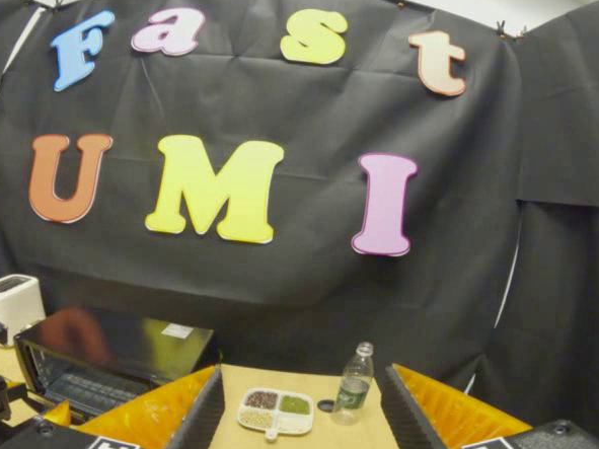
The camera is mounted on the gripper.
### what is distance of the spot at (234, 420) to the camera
approx. 531 mm

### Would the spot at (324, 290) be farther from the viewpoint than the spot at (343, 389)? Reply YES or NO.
YES

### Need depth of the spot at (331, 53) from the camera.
approx. 806 mm

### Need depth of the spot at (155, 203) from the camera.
approx. 801 mm

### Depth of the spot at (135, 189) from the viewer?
approx. 794 mm

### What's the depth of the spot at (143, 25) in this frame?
approx. 764 mm

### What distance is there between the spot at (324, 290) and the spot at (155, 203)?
approx. 515 mm

